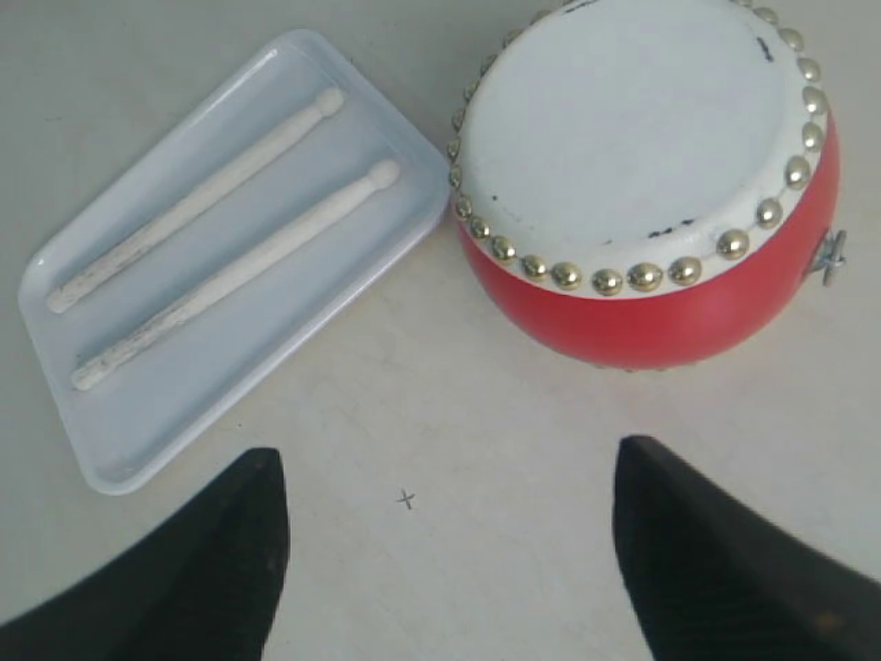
The fingertips will meet the drumstick seen at [295, 127] after a gripper-frame move of 8.3 centimetres left, 3.0 centimetres up and 31.9 centimetres forward.
The planar move that aligns the end effector with the drum is 6.4 centimetres right and 4.5 centimetres up.
Counting only the direction the gripper points, the drum is ahead of the jaw tips by 11.4 centimetres.
The axial distance from the jaws to the white tray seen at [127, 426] is 23.6 centimetres.
The lateral move that lines the hand up with the white tray is 17.3 centimetres left.
